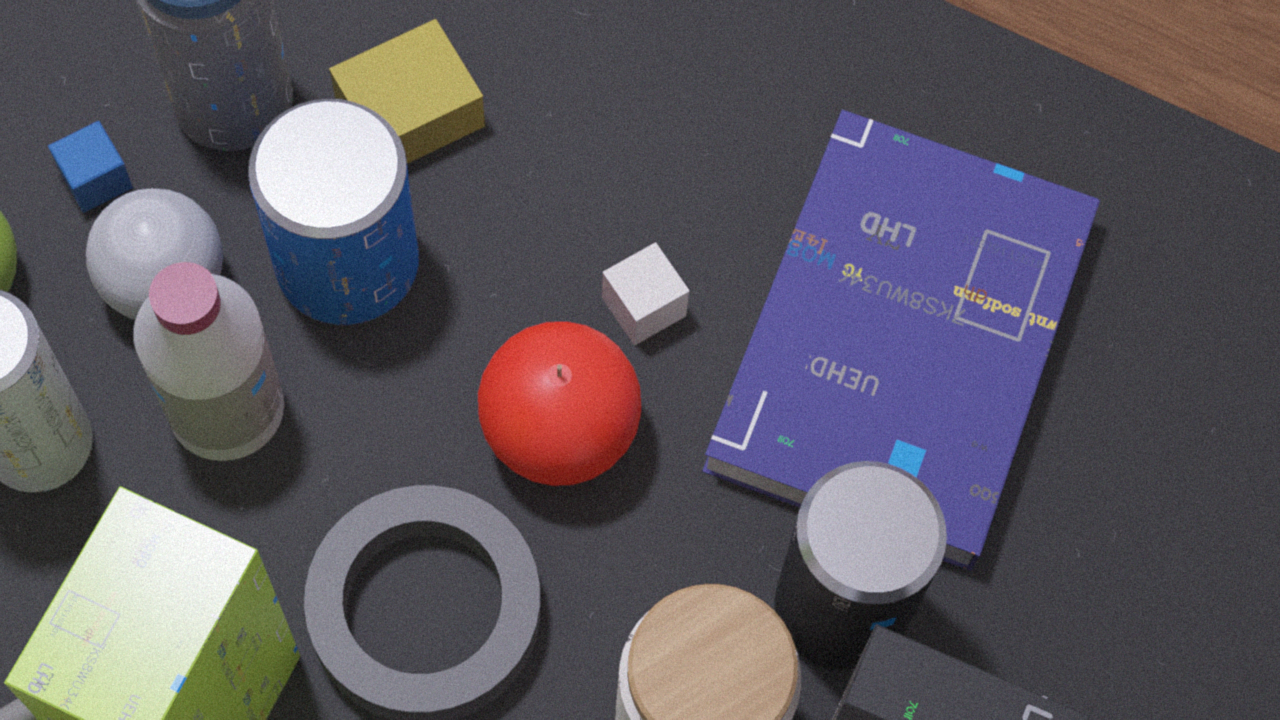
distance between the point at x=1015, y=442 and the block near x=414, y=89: 356 millimeters
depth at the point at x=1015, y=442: 1110 millimeters
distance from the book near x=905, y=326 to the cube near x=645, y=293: 132 millimeters
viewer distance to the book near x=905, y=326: 1132 millimeters
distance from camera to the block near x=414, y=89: 1166 millimeters
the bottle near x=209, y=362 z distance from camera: 1024 millimeters
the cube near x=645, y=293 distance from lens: 1128 millimeters
